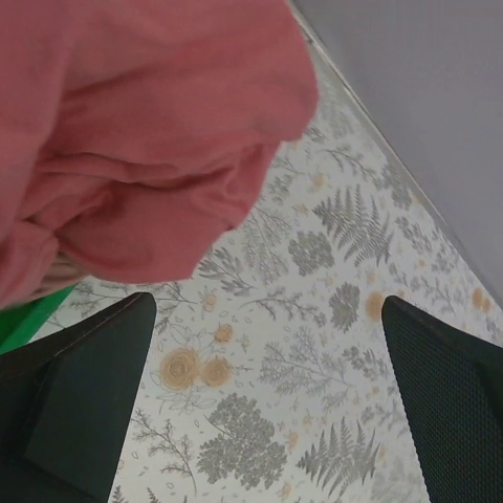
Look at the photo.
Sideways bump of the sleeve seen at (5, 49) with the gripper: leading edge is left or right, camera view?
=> left
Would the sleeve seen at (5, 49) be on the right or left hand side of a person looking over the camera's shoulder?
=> left
